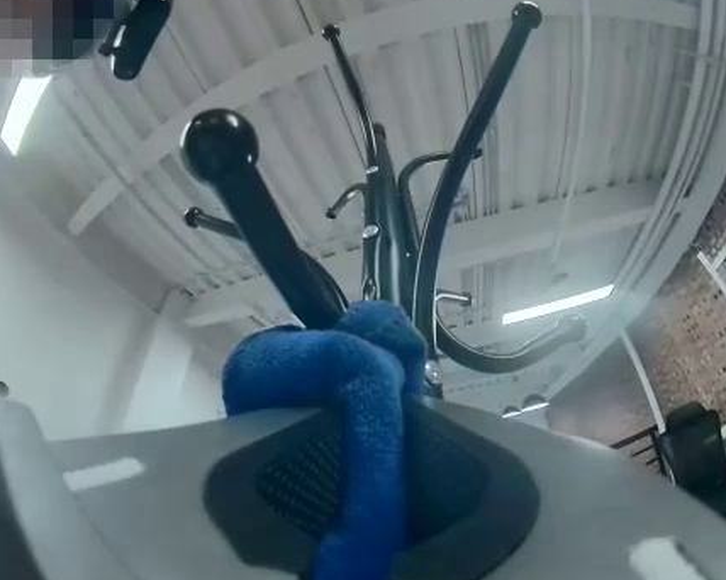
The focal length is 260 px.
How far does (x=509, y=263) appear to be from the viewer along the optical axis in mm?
2444

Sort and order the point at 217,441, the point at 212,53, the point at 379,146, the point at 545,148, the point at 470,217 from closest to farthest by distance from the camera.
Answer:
the point at 217,441
the point at 379,146
the point at 212,53
the point at 545,148
the point at 470,217

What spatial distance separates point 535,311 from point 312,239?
84.81 inches

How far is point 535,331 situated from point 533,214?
2.22m

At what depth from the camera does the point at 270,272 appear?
0.08 metres

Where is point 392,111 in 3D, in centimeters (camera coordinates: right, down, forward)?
(17.0, -108.0, 133.6)

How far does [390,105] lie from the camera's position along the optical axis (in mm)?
1311

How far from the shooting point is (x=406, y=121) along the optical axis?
1386 millimetres

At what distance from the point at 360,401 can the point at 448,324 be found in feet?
11.90

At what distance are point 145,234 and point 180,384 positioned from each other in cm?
184.4

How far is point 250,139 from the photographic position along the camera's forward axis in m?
0.06

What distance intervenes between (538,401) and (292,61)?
5.27 meters

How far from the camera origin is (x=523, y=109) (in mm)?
1250

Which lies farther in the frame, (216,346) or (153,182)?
(216,346)

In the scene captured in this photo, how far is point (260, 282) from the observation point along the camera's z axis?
2.66 meters

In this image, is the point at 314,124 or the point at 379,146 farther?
the point at 314,124

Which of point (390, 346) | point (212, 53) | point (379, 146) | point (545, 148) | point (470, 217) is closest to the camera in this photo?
point (390, 346)

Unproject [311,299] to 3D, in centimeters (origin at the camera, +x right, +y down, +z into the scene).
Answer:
(-1.8, 0.3, 9.0)

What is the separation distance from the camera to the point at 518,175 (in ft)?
5.40

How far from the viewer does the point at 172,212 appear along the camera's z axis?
194.8cm

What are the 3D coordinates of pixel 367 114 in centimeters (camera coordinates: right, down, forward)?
(0.3, -20.6, 26.3)

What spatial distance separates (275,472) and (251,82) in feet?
5.00

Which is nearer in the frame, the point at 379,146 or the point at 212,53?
the point at 379,146
